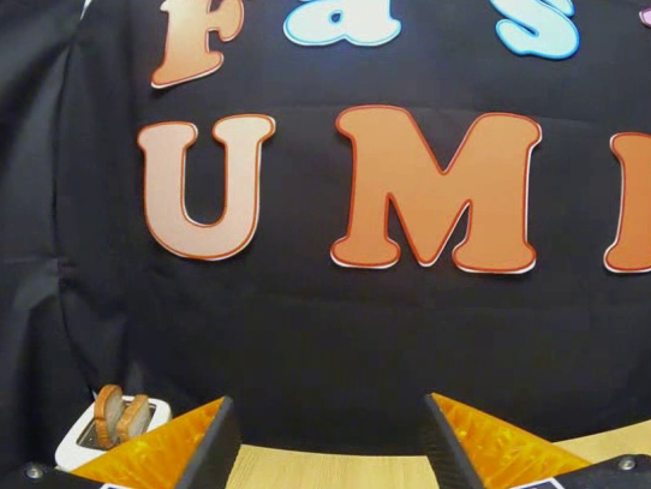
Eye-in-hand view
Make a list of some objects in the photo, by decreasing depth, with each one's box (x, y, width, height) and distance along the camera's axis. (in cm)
1. orange letter: [138, 114, 137, 147], 72.0 cm
2. orange letter: [330, 106, 212, 168], 63.5 cm
3. bread: [114, 395, 37, 48], 38.9 cm
4. bread: [94, 384, 31, 65], 37.8 cm

